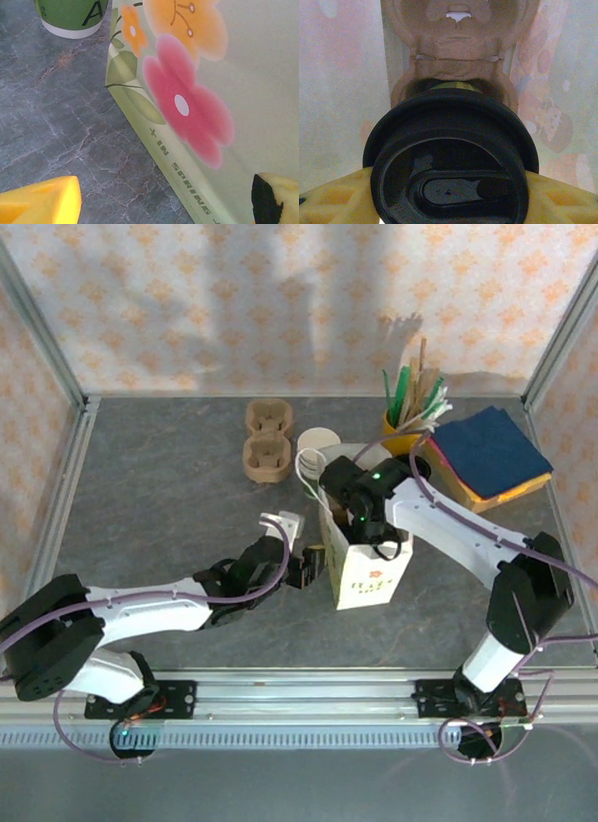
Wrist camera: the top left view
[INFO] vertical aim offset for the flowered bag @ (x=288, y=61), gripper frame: 1.7 inches up.
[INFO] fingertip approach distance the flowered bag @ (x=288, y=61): 0.4 inches.
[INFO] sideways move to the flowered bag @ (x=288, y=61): 1.5 inches right.
